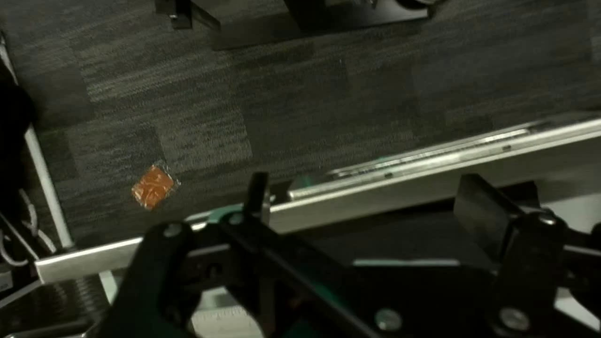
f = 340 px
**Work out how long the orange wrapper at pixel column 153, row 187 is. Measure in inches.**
about 7.1 inches

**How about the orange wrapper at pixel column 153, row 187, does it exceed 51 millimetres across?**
yep

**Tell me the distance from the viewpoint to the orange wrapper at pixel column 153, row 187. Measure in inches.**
about 52.7 inches

